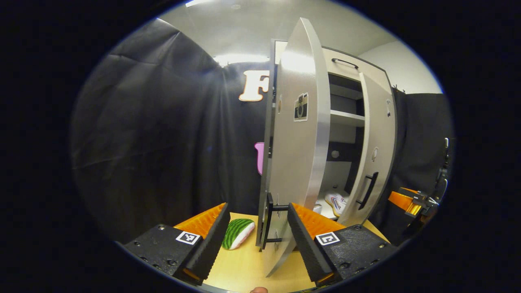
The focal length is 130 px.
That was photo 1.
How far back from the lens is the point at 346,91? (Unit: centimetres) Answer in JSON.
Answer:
{"result_cm": 45.9}
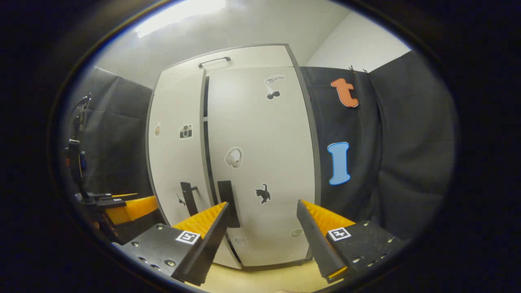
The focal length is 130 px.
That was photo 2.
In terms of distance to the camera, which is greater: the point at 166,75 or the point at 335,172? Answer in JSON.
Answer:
{"result": "point at 335,172"}
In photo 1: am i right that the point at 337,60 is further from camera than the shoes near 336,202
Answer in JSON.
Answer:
{"result": false}
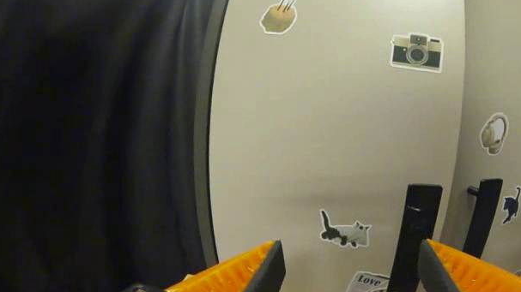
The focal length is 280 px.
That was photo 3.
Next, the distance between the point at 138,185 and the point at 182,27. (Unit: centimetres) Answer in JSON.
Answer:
{"result_cm": 59.7}
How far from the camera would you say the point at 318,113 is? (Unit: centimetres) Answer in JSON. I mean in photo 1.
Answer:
{"result_cm": 11.1}
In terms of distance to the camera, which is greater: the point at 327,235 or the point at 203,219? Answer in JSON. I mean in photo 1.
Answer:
{"result": "point at 203,219"}
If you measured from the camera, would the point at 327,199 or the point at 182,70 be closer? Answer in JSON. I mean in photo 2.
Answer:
{"result": "point at 182,70"}
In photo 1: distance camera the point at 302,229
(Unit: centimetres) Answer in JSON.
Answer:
{"result_cm": 8.1}
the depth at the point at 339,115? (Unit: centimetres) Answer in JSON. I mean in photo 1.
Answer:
{"result_cm": 35.8}
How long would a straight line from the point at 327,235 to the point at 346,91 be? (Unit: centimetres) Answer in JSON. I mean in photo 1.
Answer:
{"result_cm": 64.7}
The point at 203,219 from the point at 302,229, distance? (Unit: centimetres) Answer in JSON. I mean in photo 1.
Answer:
{"result_cm": 8.5}
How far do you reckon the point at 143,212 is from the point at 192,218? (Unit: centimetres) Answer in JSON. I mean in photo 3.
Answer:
{"result_cm": 19.1}
